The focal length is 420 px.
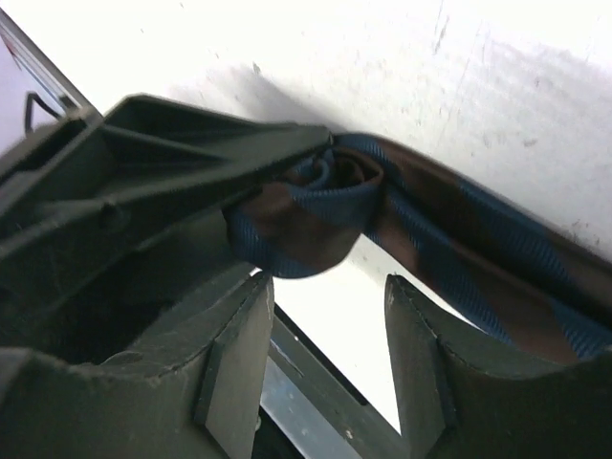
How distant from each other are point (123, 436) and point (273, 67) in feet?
0.49

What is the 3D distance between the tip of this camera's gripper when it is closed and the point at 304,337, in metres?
0.22

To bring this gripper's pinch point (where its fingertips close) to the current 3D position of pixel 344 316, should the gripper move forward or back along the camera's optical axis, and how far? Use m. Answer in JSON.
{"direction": "forward", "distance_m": 0.114}

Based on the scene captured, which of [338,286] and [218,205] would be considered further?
[338,286]

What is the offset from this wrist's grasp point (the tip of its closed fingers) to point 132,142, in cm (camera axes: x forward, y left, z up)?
(0.1, 6.9, 4.8)

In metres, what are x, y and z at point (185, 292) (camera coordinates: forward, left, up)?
(0.151, 0.042, -0.022)

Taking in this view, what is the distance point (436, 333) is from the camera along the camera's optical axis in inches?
3.39

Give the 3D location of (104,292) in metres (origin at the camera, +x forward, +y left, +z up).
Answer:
(0.154, 0.072, -0.022)

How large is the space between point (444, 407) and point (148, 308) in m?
0.11

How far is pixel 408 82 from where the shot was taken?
0.12m

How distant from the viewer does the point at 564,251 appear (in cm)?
10.8

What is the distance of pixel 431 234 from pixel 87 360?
124 mm

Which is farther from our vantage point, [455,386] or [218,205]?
[218,205]

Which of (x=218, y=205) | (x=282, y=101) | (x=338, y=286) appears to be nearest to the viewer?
(x=218, y=205)

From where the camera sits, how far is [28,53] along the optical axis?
0.58 m

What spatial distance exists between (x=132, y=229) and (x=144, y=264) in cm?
4.0

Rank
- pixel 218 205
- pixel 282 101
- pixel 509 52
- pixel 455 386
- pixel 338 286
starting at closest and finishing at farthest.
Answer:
pixel 455 386
pixel 509 52
pixel 218 205
pixel 282 101
pixel 338 286

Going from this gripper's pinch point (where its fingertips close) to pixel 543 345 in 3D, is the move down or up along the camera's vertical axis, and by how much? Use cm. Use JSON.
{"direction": "down", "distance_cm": 1.8}

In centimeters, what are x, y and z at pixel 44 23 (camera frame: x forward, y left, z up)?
(42.0, 25.4, 20.1)

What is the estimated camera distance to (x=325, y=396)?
41.0cm

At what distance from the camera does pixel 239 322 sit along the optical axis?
0.316 ft

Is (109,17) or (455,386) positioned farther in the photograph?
(109,17)

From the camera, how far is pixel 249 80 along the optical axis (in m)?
0.19

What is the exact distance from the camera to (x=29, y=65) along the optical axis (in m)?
0.61

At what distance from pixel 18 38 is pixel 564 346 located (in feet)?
2.35

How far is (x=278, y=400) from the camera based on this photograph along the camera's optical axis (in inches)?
25.13

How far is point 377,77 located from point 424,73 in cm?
1.9
